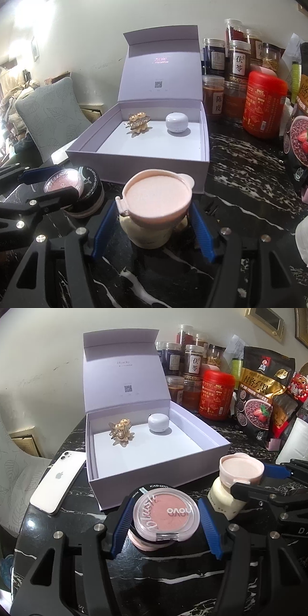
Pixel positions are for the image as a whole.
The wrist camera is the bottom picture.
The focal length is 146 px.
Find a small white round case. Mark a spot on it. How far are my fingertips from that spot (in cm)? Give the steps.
Where the fingertips would meet: at (166, 497), depth ≈ 13.1 cm
Small white round case: at (158, 423), depth ≈ 32.0 cm
Ahead = object depth − fingertip depth = 32.0 − 13.1 = 18.9 cm
Right of the fingertips ≈ -1.8 cm
Down from the fingertips ≈ -11.8 cm
Total distance = √(ahead² + right² + down²) = √(18.9² + (-1.8)² + (-11.8)²) = 22.4 cm
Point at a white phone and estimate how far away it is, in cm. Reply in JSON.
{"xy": [58, 481], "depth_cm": 19.9}
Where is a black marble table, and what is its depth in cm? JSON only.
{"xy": [171, 580], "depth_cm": 11.9}
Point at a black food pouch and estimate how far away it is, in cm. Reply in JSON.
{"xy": [264, 398], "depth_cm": 30.0}
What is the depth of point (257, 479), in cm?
14.0
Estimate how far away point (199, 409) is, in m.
0.446
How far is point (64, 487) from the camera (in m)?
0.194
